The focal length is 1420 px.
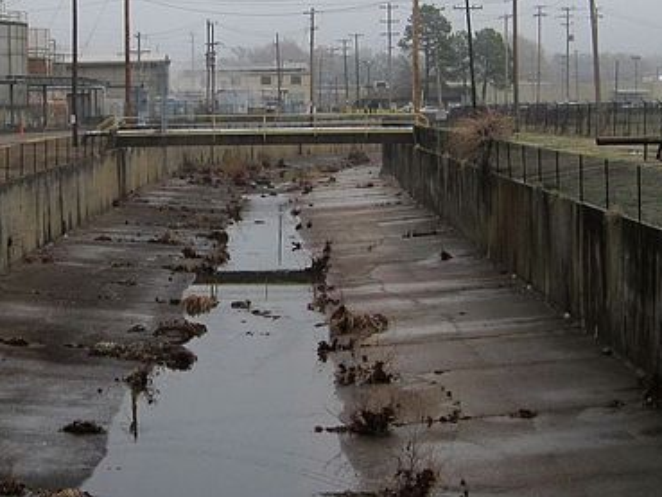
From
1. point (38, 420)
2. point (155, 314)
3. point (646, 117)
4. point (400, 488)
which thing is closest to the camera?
point (400, 488)

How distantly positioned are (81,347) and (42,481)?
1062cm

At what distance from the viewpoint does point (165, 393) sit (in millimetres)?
26633

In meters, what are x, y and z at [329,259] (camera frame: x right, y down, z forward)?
(-0.08, 0.37, 49.47)

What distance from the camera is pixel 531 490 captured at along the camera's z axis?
62.5 ft

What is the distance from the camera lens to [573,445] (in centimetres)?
2096

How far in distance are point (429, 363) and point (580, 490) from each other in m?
9.89

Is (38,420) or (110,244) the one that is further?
(110,244)

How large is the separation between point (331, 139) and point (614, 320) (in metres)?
43.7

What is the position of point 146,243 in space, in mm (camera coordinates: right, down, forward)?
(-6949, -200, 53238)

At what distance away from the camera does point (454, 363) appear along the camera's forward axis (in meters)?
28.2

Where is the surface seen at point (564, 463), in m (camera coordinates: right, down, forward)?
(3.20, 2.97, 20.07)

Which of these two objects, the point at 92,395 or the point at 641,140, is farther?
the point at 641,140

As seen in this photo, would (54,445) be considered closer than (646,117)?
Yes

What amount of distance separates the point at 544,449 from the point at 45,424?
312 inches

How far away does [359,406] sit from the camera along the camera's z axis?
82.5ft

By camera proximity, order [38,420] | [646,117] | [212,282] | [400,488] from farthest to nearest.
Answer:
[646,117], [212,282], [38,420], [400,488]

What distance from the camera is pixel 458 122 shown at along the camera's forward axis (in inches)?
2712

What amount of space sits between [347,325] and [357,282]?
887 cm

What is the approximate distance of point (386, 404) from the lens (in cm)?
2491

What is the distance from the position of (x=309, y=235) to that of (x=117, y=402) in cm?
3525

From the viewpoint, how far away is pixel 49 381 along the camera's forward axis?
85.9 ft

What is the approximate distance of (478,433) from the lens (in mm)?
22323
